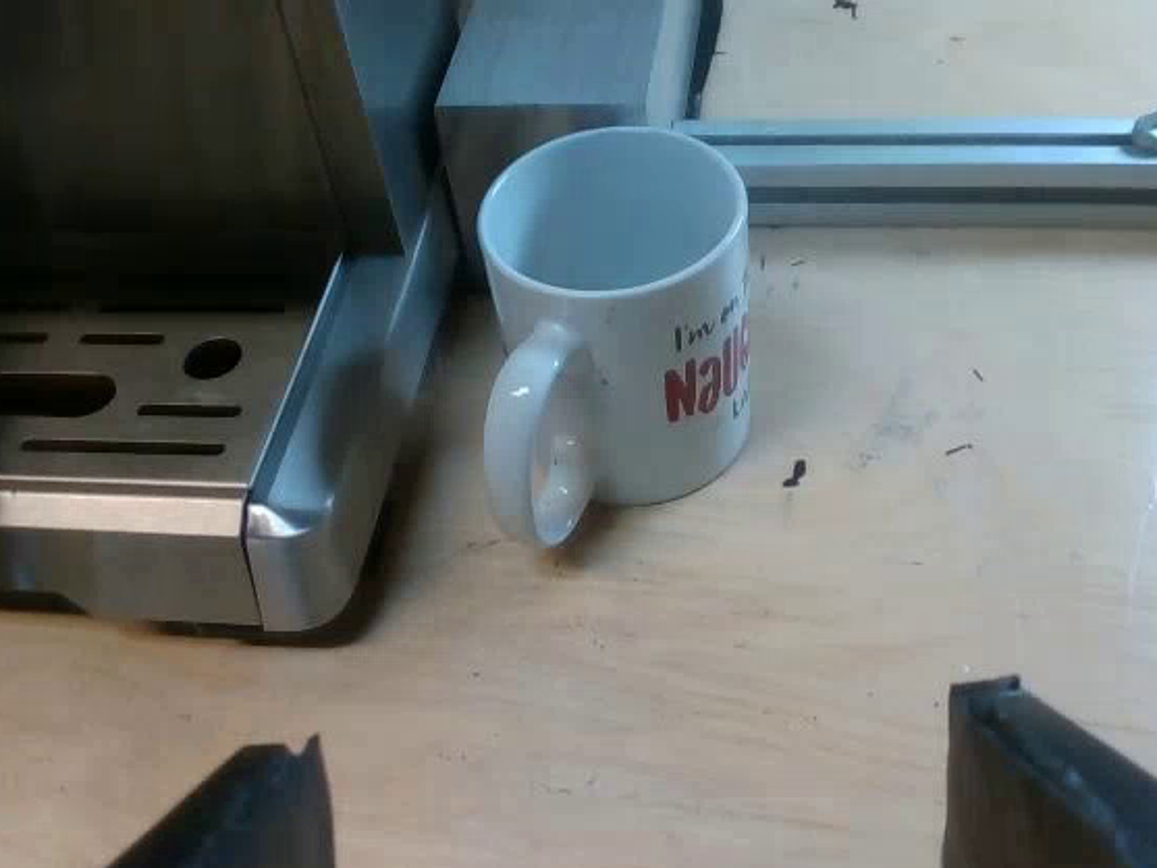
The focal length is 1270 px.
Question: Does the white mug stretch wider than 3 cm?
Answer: yep

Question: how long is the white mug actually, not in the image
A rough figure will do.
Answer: 12 cm

